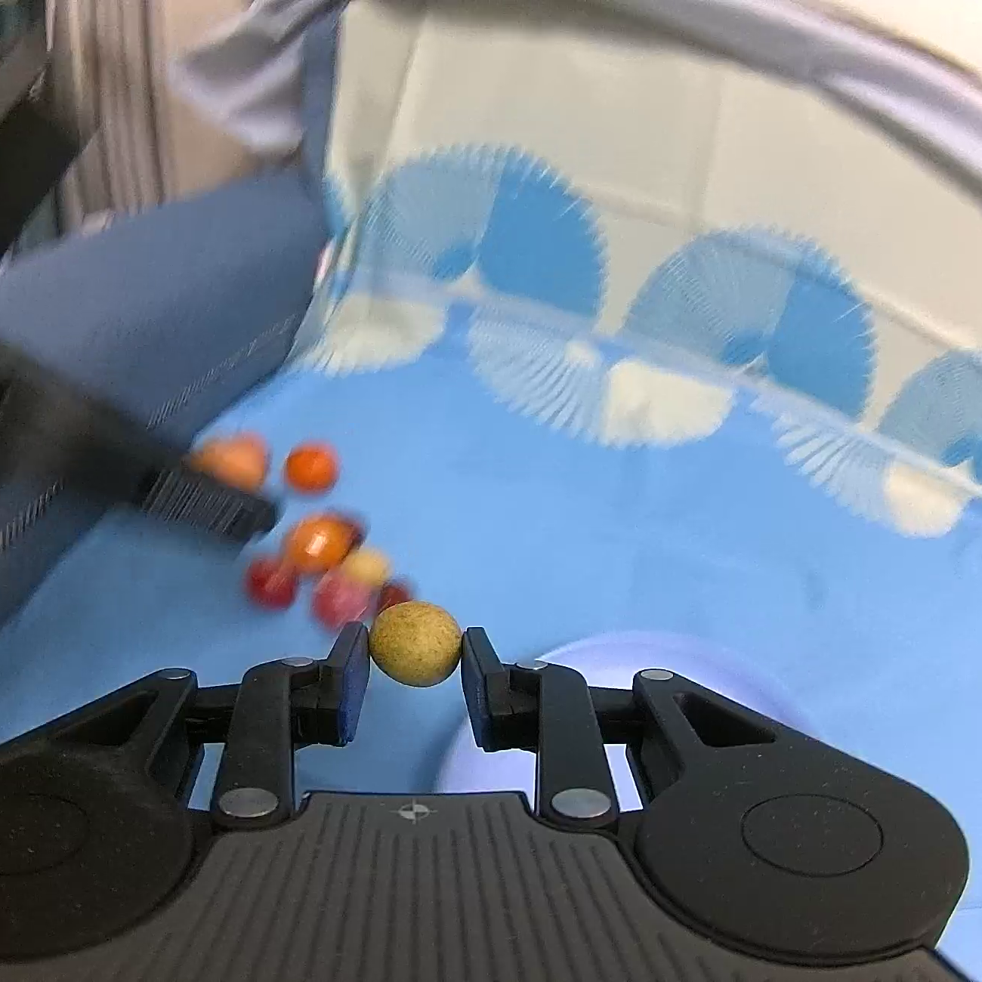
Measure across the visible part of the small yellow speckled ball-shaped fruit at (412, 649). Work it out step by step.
Real span ≈ 2.2 cm
Opposite edges: (406, 684), (423, 601)
Span in the image = √((423 - 406)² + (684 - 601)²) = 85 px
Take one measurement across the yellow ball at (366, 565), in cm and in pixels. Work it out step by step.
Real span ≈ 2.7 cm
Opposite edges: (348, 556), (390, 577)
Span in the image = √((390 - 348)² + (577 - 556)²) = 47 px
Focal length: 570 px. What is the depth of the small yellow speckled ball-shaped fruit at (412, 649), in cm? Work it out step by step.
Depth = focal length · real span / span in the image = 570 · 2.2 / 85 = 14.8 cm
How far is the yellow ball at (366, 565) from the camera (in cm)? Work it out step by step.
Depth = focal length · real span / span in the image = 570 · 2.7 / 47 = 32.7 cm
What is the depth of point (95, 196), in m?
0.693
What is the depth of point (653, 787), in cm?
7.2
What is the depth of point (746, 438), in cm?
45.0
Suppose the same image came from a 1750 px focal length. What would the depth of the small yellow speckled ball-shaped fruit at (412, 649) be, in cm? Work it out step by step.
Depth = focal length · real span / span in the image = 1750 · 2.2 / 85 = 45.3 cm
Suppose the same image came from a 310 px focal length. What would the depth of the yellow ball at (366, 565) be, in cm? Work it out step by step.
Depth = focal length · real span / span in the image = 310 · 2.7 / 47 = 17.8 cm
